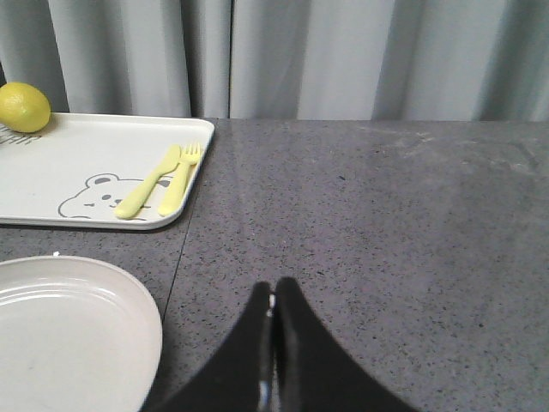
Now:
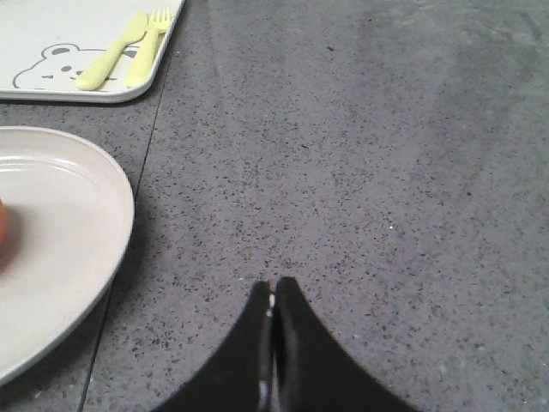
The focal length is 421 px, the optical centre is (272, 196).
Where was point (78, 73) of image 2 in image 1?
[117, 201]
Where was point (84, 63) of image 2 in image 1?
[123, 192]
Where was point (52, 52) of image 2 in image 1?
[95, 182]
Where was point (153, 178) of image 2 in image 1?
[179, 304]
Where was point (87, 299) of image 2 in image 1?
out of view
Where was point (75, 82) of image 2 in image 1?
[113, 211]
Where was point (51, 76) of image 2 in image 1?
[93, 204]
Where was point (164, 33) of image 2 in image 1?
[194, 164]
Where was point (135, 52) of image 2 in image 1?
[168, 182]
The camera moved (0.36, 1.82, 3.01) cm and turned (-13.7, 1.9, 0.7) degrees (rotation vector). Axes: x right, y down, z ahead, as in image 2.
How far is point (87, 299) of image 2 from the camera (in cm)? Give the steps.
Match in image 1: out of view, so can't triangulate
Estimated depth ≈ 20.6 cm
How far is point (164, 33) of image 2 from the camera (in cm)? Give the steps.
Match in image 1: (194, 164)
Lens distortion: small
With the camera's turn undone = (194, 164) rotated by (13.7, -1.9, -0.7) degrees = (174, 59)
Disparity in y = 59 - 33 = 26 px
Pixels from centre = 59 - 196 = -137 px
Depth = (focal length · move down - pixels from centre · move ahead) / disparity = (421 · 1.82 - (-137) · 3.01) / 26 = (766.22 - (-412.37)) / 26 = 1178.59 / 26 = 45.3 cm
